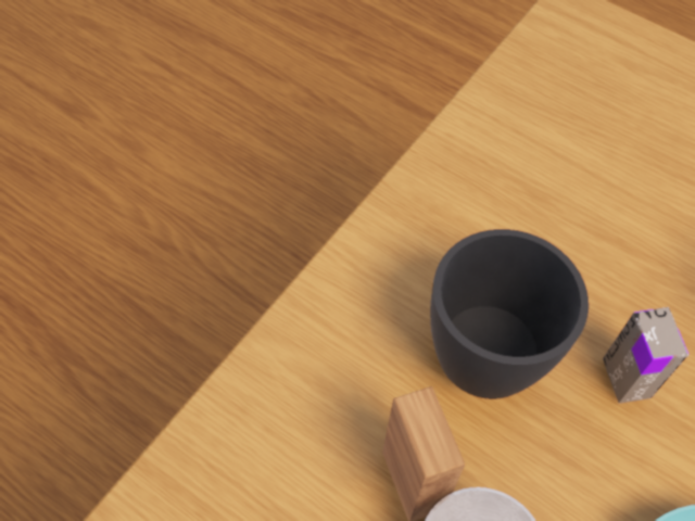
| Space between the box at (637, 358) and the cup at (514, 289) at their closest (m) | 0.032 |
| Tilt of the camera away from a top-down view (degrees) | 32 |
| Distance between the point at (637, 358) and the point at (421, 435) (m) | 0.162 |
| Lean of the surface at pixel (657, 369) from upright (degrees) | 0 |
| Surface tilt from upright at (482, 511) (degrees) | 15 |
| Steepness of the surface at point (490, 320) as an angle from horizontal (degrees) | 0 |
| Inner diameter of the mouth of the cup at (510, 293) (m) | 0.085 |
